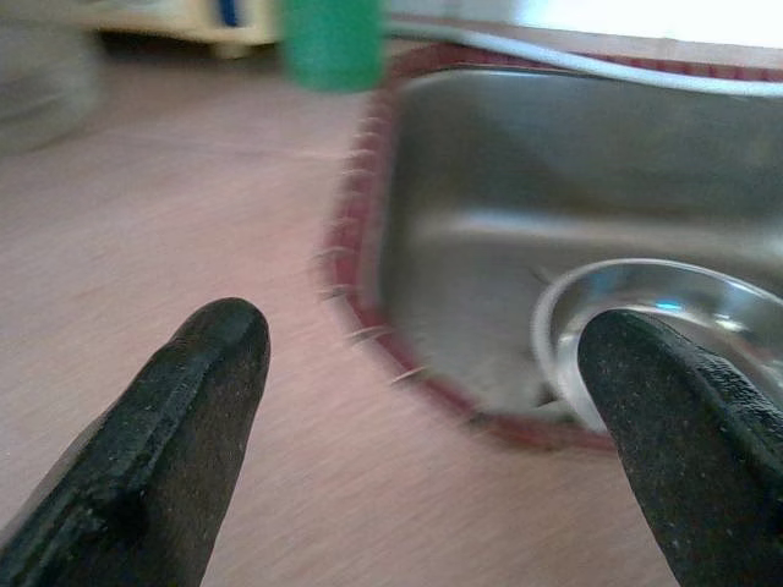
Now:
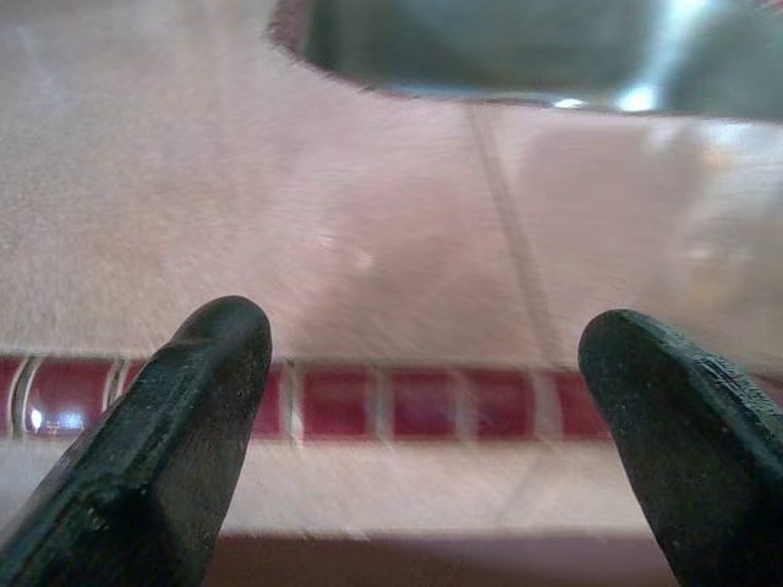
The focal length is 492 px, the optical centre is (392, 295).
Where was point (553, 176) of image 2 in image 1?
out of view
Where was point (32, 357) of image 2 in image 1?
out of view
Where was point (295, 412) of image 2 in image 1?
out of view
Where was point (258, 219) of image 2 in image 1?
out of view
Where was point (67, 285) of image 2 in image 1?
out of view
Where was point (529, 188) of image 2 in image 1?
out of view
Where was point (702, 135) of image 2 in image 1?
out of view
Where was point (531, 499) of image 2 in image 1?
out of view
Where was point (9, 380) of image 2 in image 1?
out of view
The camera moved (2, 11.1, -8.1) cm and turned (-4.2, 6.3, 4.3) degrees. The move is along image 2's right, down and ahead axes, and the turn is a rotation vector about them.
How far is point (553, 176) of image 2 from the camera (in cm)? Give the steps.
In image 1: out of view, so can't triangulate
Depth by eye ~ 19.0 cm
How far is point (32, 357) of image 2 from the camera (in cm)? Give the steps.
In image 1: out of view, so can't triangulate
Depth by eye ~ 11.7 cm
